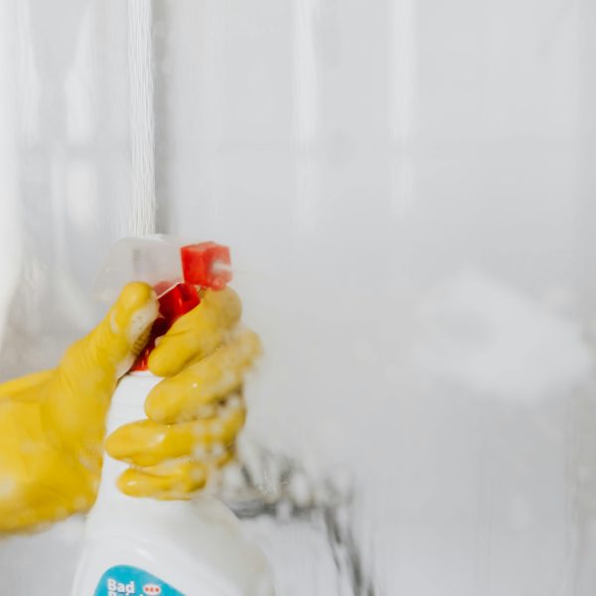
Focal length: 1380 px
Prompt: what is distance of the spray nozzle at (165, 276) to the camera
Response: 0.665m

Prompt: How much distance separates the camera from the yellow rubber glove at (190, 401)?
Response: 0.628m

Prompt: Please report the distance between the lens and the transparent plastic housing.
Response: 0.671m

